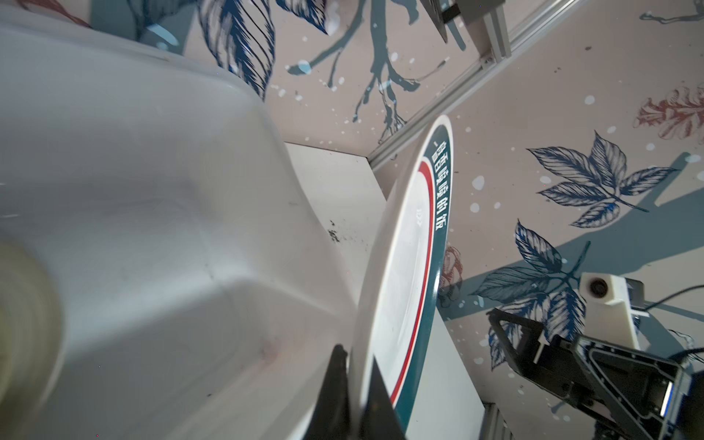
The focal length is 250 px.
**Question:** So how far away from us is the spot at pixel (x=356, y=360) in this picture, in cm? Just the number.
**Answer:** 7.3

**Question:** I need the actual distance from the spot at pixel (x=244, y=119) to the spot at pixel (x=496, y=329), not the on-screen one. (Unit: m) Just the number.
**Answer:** 0.385

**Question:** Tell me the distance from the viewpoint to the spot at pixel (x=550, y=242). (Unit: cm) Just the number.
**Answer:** 55.5

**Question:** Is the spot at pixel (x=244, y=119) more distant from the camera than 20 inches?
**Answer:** No

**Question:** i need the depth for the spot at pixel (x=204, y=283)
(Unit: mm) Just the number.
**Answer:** 293

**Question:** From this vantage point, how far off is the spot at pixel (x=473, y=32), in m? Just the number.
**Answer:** 0.513

